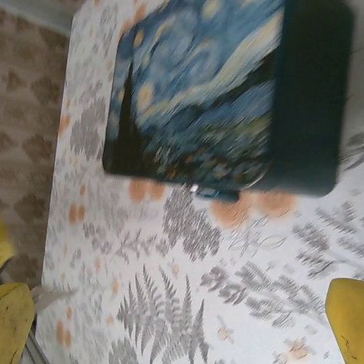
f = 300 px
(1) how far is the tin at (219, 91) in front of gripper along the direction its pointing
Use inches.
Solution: 3.7 in
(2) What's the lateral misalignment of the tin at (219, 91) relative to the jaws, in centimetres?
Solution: 2.3 cm right
